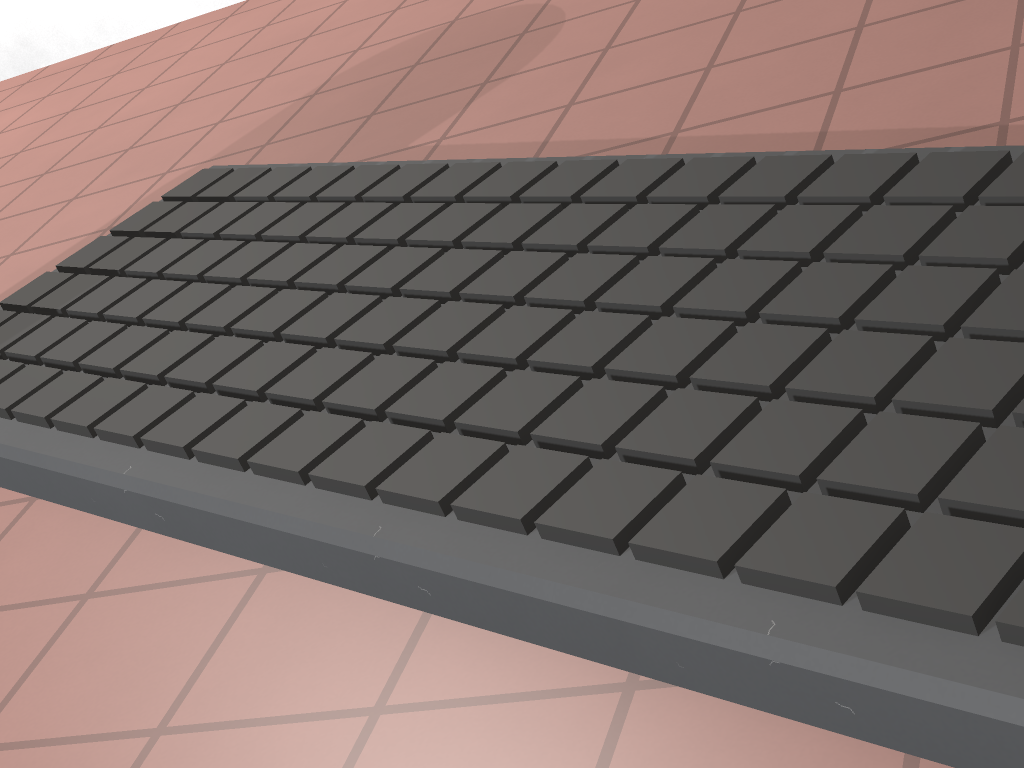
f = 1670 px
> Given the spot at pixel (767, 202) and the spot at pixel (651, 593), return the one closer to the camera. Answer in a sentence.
Between the spot at pixel (767, 202) and the spot at pixel (651, 593), the one more in the foreground is the spot at pixel (651, 593).
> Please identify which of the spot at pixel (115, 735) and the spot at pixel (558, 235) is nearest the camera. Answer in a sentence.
Weighing the spot at pixel (115, 735) against the spot at pixel (558, 235) for camera distance, the nearer is the spot at pixel (115, 735).
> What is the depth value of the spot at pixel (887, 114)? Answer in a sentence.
In this image, the depth of the spot at pixel (887, 114) is roughly 36.9 cm.
